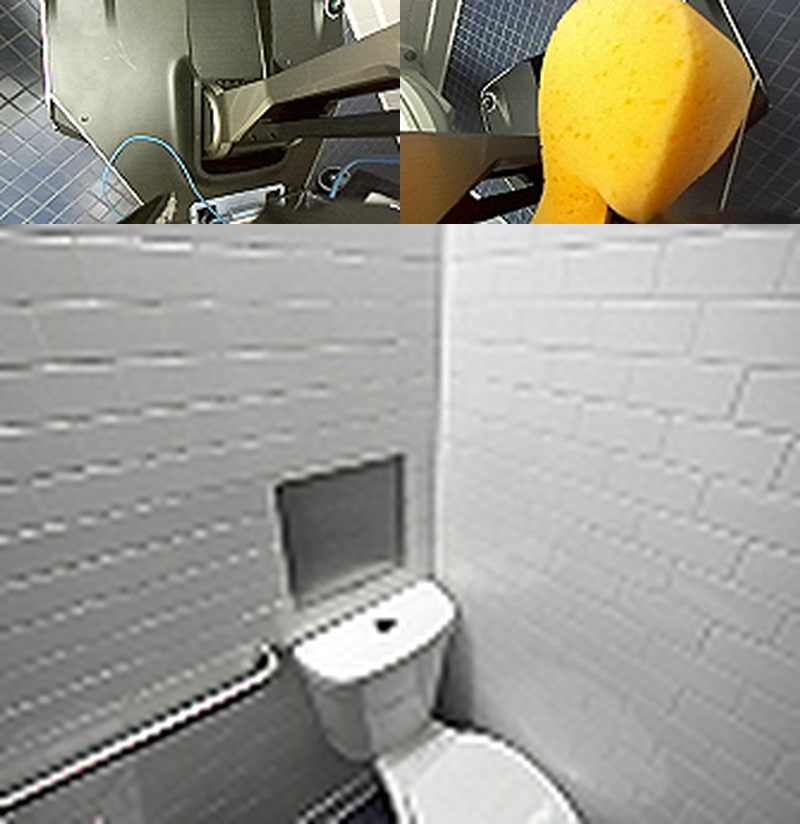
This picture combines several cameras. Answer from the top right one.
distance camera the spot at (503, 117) roughly 23.0 in
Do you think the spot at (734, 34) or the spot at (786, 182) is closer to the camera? the spot at (734, 34)
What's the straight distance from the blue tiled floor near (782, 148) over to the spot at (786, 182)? roughly 3.8 in
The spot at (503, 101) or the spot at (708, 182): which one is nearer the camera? the spot at (708, 182)
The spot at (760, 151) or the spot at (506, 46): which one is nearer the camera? the spot at (760, 151)
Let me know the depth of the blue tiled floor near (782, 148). roughly 22.5 in
